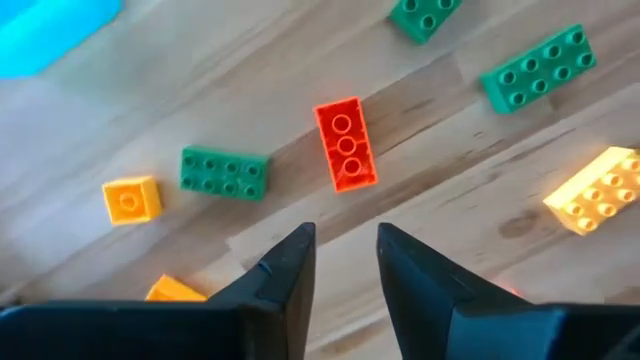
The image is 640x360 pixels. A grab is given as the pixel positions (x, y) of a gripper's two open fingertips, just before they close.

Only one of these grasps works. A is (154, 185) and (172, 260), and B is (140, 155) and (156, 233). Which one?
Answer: B

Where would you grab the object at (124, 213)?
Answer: [[101, 176], [181, 211]]

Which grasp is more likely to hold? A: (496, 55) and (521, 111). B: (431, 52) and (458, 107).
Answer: A

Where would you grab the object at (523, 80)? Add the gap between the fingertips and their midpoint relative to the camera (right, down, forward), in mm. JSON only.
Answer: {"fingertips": [[514, 37], [545, 105]], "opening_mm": 54, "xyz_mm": [149, -80, 231]}

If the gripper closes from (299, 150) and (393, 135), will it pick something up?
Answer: Yes

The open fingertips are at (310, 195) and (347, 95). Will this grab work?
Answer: No

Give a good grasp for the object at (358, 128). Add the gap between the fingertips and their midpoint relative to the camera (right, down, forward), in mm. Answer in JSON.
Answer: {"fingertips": [[312, 151], [380, 134]], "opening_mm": 54, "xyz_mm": [18, -31, 248]}

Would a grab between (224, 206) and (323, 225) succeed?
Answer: No

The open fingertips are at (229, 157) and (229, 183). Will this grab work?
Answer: No

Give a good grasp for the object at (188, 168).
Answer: [[226, 203], [232, 136]]

